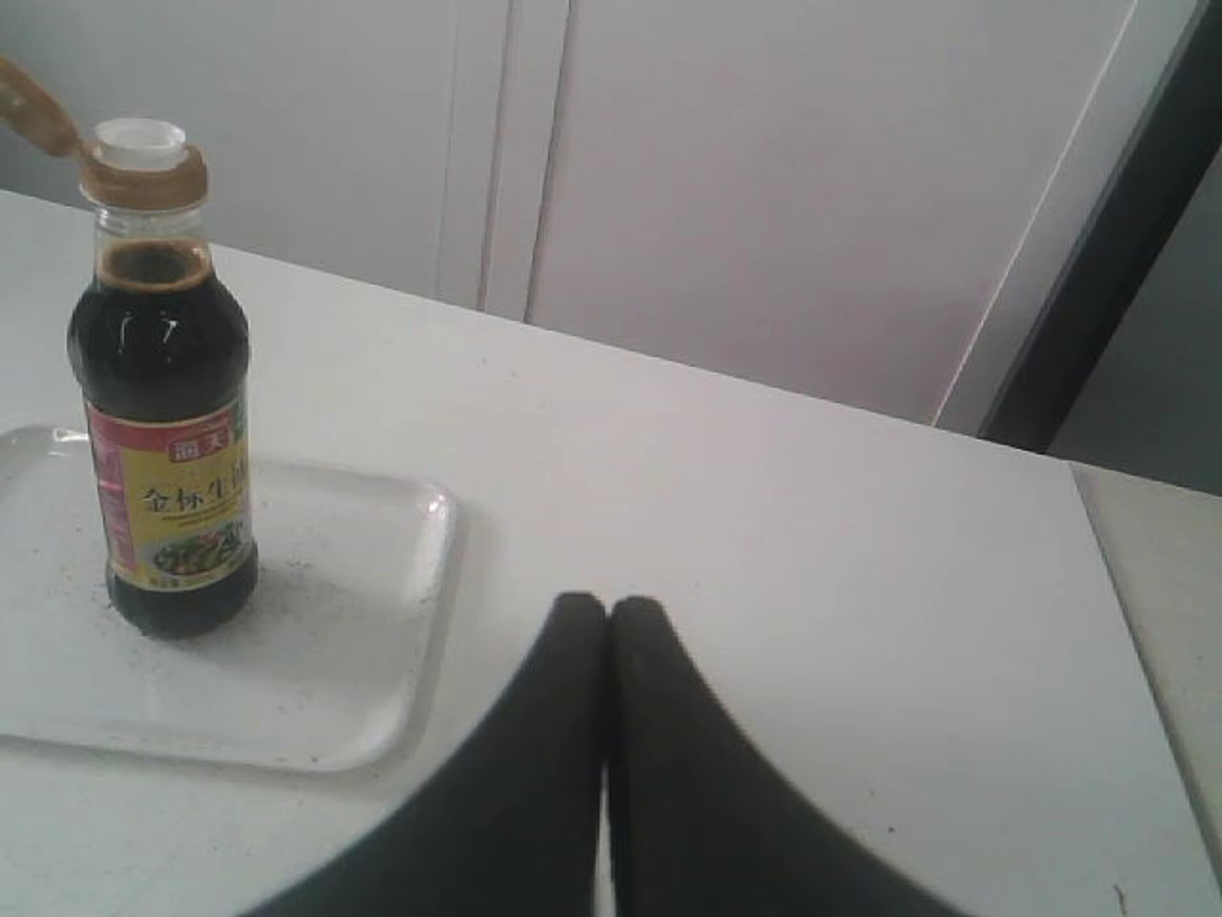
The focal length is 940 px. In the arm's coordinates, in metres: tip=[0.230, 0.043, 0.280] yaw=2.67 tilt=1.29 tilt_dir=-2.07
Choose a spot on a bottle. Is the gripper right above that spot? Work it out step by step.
Bottle: at (159, 344)
Going straight down, the gripper lands: below the picture
Offset right in the picture ≈ -0.157 m
Offset up in the picture ≈ 0.230 m
Picture right, in the arm's axes = (cos(yaw), sin(yaw)) = (cos(2.67), sin(2.67)) = (-0.891, 0.454)
Picture up, in the arm's axes = (-sin(yaw), cos(yaw)) = (-0.454, -0.891)
Move = offset right × picture right + offset up × picture up = -0.157 × (-0.891, 0.454) + 0.230 × (-0.454, -0.891) = (0.035, -0.276) m
New position = tip + move = (0.230, 0.043) + (0.035, -0.276) = (0.265, -0.233) m
Distance to move = √(0.035² + (-0.276)²) = 0.278 m
Lined up (within 0.02 m)? 0.278 ≥ 0.02, so no
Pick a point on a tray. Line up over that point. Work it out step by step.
Tray: at (302, 686)
Going straight down, the gripper lands: below the picture
Offset right in the picture ≈ -0.108 m
Offset up in the picture ≈ 0.203 m
Picture right, in the arm's axes = (cos(yaw), sin(yaw)) = (cos(2.67), sin(2.67)) = (-0.891, 0.454)
Picture up, in the arm's axes = (-sin(yaw), cos(yaw)) = (-0.454, -0.891)
Move = offset right × picture right + offset up × picture up = -0.108 × (-0.891, 0.454) + 0.203 × (-0.454, -0.891) = (0.004, -0.230) m
New position = tip + move = (0.230, 0.043) + (0.004, -0.230) = (0.234, -0.187) m
Distance to move = √(0.004² + (-0.230)²) = 0.230 m
Lined up before moving (within 0.02 m)? 0.230 ≥ 0.02, so no
